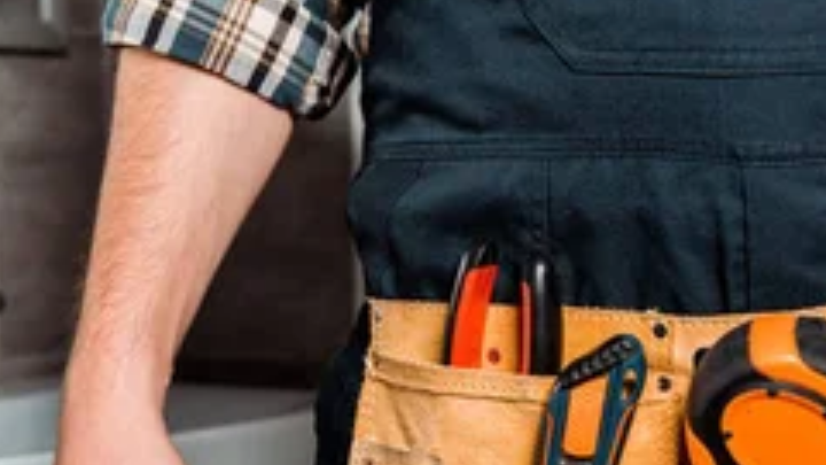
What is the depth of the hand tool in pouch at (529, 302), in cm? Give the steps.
Edge pixels: (535, 238), (535, 376)
Real span: about 6.1 cm
Apparent span = 376 - 238 = 138 px
Focal length: about 2090 px
Distance = focal length * real span / apparent span = 2090 * 6.1 / 138 = 92.4 cm
